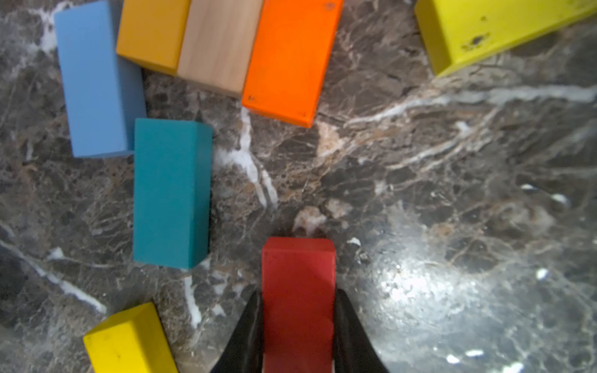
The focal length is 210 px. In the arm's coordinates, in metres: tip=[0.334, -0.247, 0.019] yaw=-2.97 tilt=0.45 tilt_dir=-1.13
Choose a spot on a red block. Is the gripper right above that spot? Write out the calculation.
Red block: at (297, 260)
Spot straight below the gripper: (293, 299)
Offset right in the picture ~ 0.004 m
Offset up in the picture ~ 0.022 m
Picture right, in the arm's axes = (cos(yaw), sin(yaw)) = (cos(-2.97), sin(-2.97)) = (-0.985, -0.171)
Picture up, in the arm's axes = (-sin(yaw), cos(yaw)) = (0.171, -0.985)
Move = offset right * picture right + offset up * picture up = 0.004 * (-0.985, -0.171) + 0.022 * (0.171, -0.985) = (0.000, -0.022) m
Target = tip + move = (0.334, -0.247) + (0.000, -0.022) = (0.334, -0.269) m
Distance to move = sqrt(0.000**2 + (-0.022)**2) = 0.022 m
Lined up (within 0.02 m)? 0.022 >= 0.02, so no
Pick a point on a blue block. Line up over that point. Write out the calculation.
Blue block: at (102, 80)
Spot straight below the gripper: (293, 299)
Offset right in the picture ~ -0.081 m
Offset up in the picture ~ 0.092 m
Picture right, in the arm's axes = (cos(yaw), sin(yaw)) = (cos(-2.97), sin(-2.97)) = (-0.985, -0.171)
Picture up, in the arm's axes = (-sin(yaw), cos(yaw)) = (0.171, -0.985)
Move = offset right * picture right + offset up * picture up = -0.081 * (-0.985, -0.171) + 0.092 * (0.171, -0.985) = (0.096, -0.077) m
Target = tip + move = (0.334, -0.247) + (0.096, -0.077) = (0.430, -0.324) m
Distance to move = sqrt(0.096**2 + (-0.077)**2) = 0.123 m
Already lined up (within 0.02 m)? 0.123 >= 0.02, so no
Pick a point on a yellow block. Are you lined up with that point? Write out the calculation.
Yellow block: at (125, 343)
Spot straight below the gripper: (293, 299)
Offset right in the picture ~ -0.078 m
Offset up in the picture ~ -0.020 m
Picture right, in the arm's axes = (cos(yaw), sin(yaw)) = (cos(-2.97), sin(-2.97)) = (-0.985, -0.171)
Picture up, in the arm's axes = (-sin(yaw), cos(yaw)) = (0.171, -0.985)
Move = offset right * picture right + offset up * picture up = -0.078 * (-0.985, -0.171) + (-0.020) * (0.171, -0.985) = (0.073, 0.033) m
Target = tip + move = (0.334, -0.247) + (0.073, 0.033) = (0.407, -0.214) m
Distance to move = sqrt(0.073**2 + 0.033**2) = 0.080 m
Lined up (within 0.02 m)? 0.080 >= 0.02, so no
